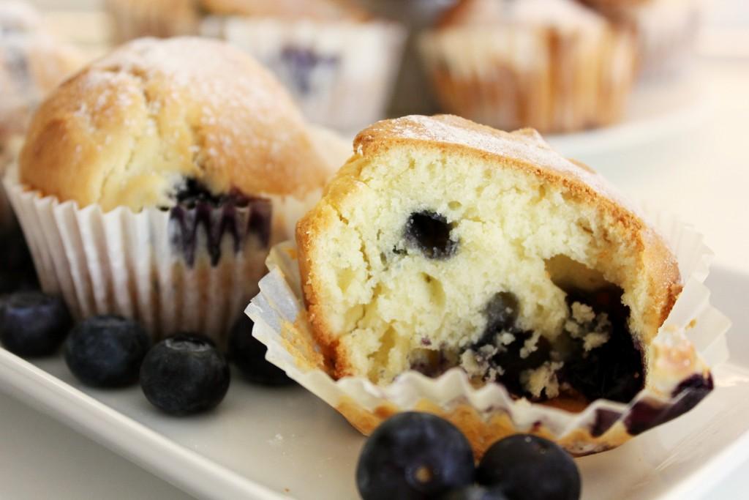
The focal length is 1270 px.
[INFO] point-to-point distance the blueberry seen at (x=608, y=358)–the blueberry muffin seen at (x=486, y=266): 2.4cm
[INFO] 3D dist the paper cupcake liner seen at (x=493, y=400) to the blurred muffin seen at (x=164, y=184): 7.8cm
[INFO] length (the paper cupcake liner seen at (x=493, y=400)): 6.6cm
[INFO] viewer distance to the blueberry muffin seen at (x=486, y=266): 19.9cm
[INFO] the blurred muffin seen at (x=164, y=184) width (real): 5.6cm
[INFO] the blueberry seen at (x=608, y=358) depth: 20.0cm
